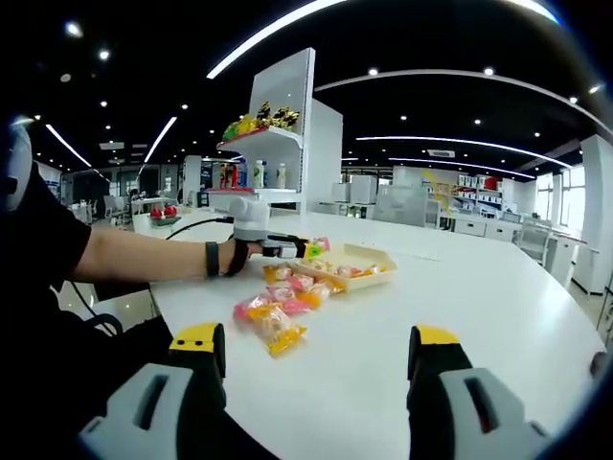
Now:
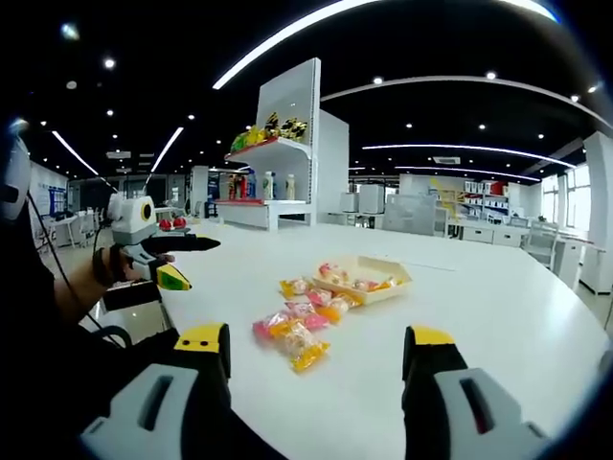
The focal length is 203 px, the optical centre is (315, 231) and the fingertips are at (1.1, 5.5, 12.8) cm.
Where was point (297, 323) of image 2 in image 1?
[275, 306]
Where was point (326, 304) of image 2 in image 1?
[306, 289]
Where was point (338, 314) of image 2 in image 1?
[319, 300]
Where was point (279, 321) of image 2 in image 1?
[258, 304]
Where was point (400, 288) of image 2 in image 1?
[384, 276]
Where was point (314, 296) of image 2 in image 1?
[295, 281]
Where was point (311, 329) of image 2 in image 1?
[289, 314]
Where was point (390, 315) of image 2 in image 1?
[372, 302]
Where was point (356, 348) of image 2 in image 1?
[335, 333]
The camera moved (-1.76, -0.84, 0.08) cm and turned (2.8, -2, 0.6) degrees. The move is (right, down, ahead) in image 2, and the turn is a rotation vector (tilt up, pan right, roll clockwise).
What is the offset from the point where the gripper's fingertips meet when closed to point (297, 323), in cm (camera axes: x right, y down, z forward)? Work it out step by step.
Match in image 1: (275, 306)
Lens distortion: small
Corrected for the turn = (275, 306) rotated by (-2.8, 2, -0.6) degrees = (282, 317)
Disparity in x = 282 − 297 = -15 px
Pixels from centre = 282 − 315 = -33 px
Depth = (focal length × move right − pixels from centre × move ahead) ÷ disparity = (203 × (-1.76) − (-33) × 0.08) ÷ (-15) = (-357.28 − (-2.64)) ÷ (-15) = -354.64 ÷ (-15) = 23.6 cm
Right of the camera ≈ -2.2 cm
Down from the camera ≈ 11.6 cm
From the fingertips = (right, down, depth) − fingertips = (-2.2, 11.6, 23.6) − (1.1, 5.5, 12.8) = (-3.3, 6.1, 10.8) cm
Would closing now pinch that exact spot? no
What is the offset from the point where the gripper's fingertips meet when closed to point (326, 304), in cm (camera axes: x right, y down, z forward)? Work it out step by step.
Match in image 1: (306, 289)
Lens distortion: too large to triangulate
Estimated depth ≈ 30.0 cm
Right of the camera ≈ 1.7 cm
Down from the camera ≈ 11.3 cm
From the fingertips = (right, down, depth) − fingertips = (1.7, 11.3, 30.0) − (1.1, 5.5, 12.8) = (0.6, 5.8, 17.2) cm
Would closing now pinch that exact spot? no
